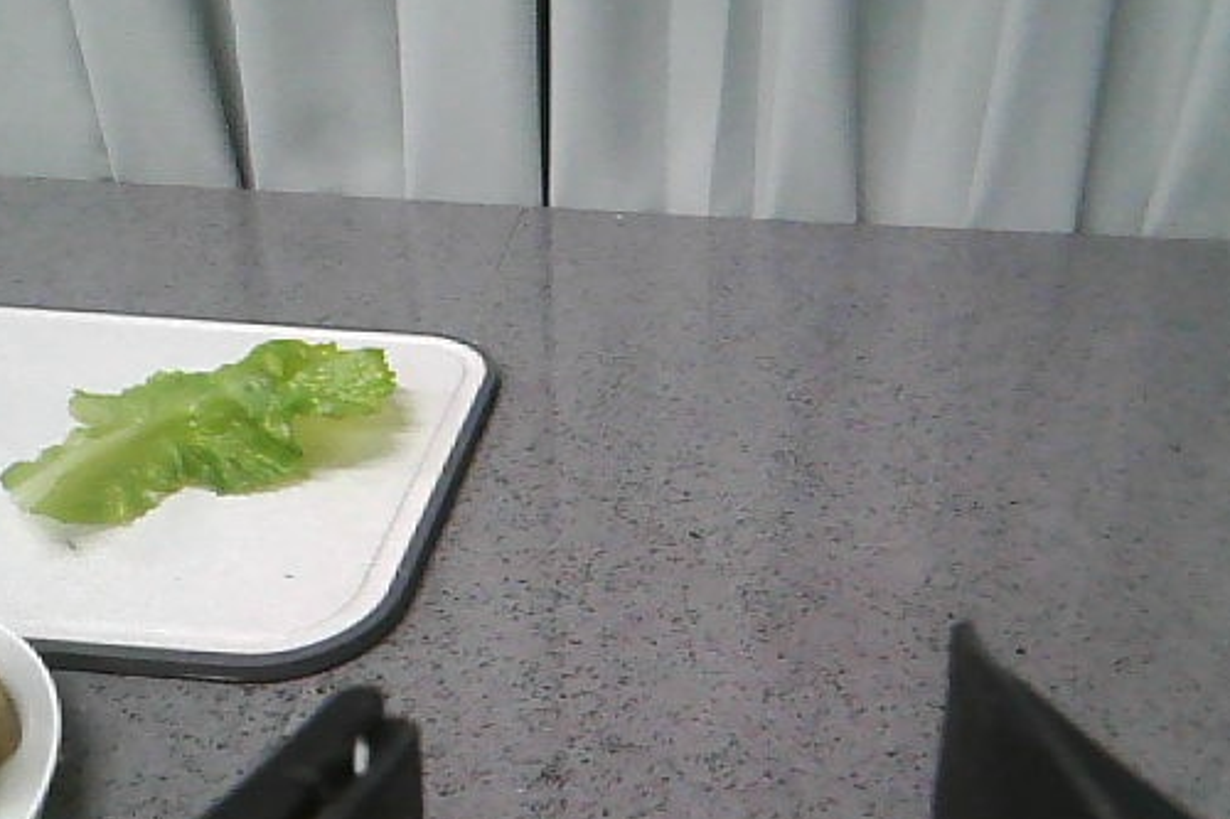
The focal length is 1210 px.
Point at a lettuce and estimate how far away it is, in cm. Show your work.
Location: (217, 431)
Edge pixels: (4, 484), (394, 381)
Span in pixels = √((394 - 4)² + (484 - 381)²) = 403 px
Real span ≈ 15.1 cm
Depth = focal length × real span / span in pixels = 1210 × 15.1 / 403 = 45.3 cm
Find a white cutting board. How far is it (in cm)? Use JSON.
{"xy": [271, 584], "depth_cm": 42.9}
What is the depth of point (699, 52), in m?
0.74
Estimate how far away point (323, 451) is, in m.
0.51
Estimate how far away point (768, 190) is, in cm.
78.2
